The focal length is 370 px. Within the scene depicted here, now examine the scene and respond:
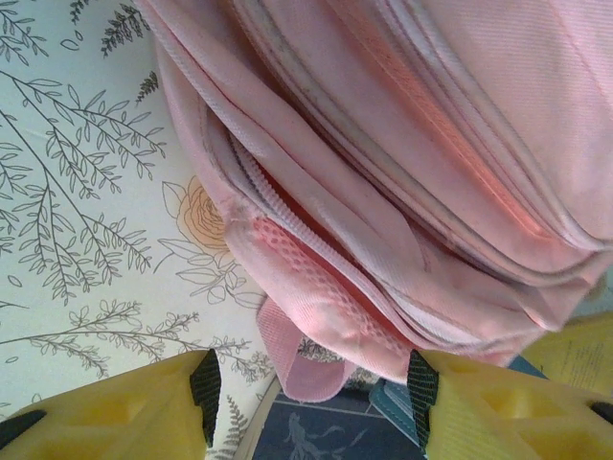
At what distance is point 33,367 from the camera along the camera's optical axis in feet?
0.50

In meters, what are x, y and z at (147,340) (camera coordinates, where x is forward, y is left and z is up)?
(0.169, 0.074, -0.050)

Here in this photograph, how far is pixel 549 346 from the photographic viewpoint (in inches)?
11.50

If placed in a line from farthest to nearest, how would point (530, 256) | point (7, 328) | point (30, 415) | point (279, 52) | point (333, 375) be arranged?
point (333, 375) → point (530, 256) → point (7, 328) → point (279, 52) → point (30, 415)

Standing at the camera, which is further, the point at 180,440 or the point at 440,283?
the point at 440,283

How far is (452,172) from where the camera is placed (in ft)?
0.48

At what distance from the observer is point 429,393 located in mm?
83

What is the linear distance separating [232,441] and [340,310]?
4.83 inches

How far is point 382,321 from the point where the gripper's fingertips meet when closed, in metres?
0.06

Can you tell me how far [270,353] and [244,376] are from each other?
0.074ft

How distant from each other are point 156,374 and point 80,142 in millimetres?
101

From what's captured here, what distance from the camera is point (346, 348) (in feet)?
0.48

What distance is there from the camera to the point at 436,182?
0.14 metres

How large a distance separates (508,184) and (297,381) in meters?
0.13

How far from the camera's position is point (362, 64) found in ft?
0.42

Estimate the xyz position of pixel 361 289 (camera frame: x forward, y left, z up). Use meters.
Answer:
(0.136, -0.019, -0.022)

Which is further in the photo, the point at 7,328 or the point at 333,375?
the point at 333,375

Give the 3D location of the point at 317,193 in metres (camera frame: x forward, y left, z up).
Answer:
(0.126, -0.003, 0.013)

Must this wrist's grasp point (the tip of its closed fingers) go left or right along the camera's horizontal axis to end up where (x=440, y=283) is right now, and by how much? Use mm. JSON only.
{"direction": "right", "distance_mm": 48}

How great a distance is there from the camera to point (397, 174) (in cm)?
14.2

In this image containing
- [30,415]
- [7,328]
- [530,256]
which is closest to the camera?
[30,415]

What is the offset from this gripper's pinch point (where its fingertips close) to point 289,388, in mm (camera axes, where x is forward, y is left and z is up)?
(93, 12, -45)

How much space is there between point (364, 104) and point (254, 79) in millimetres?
39

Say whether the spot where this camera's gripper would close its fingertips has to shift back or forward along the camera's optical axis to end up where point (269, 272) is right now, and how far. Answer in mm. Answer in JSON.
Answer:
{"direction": "forward", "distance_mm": 42}

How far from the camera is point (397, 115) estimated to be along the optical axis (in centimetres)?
13.4

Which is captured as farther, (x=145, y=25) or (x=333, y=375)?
(x=333, y=375)
